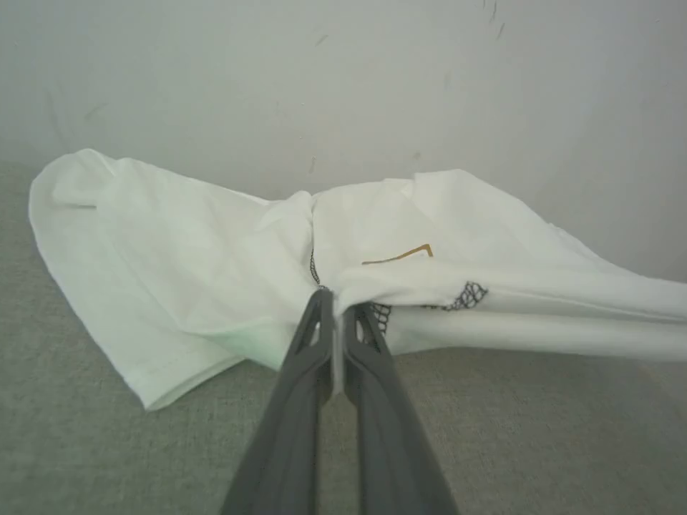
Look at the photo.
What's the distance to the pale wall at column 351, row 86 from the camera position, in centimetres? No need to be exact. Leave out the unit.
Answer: 38
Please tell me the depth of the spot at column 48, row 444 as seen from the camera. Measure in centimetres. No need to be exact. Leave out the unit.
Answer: 12
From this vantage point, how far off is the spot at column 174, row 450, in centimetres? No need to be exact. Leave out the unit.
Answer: 13
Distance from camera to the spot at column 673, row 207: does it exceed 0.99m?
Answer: No
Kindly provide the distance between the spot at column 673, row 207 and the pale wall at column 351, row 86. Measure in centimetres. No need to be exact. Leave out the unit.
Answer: 59
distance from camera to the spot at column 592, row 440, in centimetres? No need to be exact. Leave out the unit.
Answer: 20
